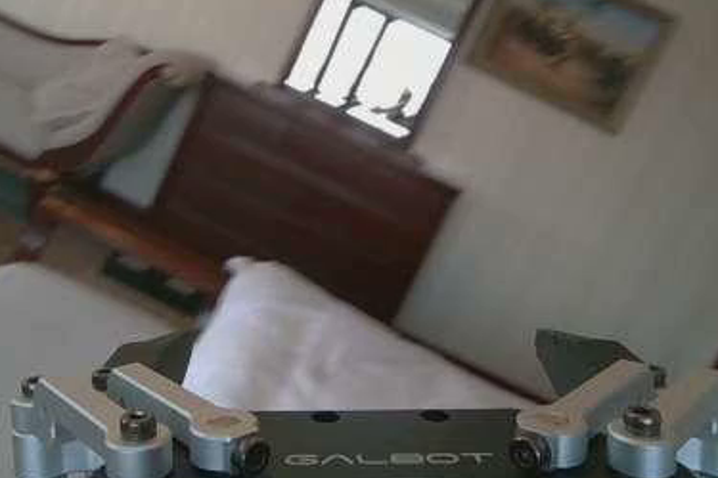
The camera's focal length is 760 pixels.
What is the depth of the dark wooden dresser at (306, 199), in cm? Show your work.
Real size ~ 110.6 cm
Opposite edges: (182, 145), (426, 252)
Size in pixels = sqrt((426 - 182)**2 + (252 - 145)**2) = 266 px
Depth = focal length * real size / size in pixels = 760 * 110.6 / 266 = 316.0 cm
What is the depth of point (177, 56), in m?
2.877
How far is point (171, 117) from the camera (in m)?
3.544
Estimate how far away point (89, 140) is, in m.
2.885
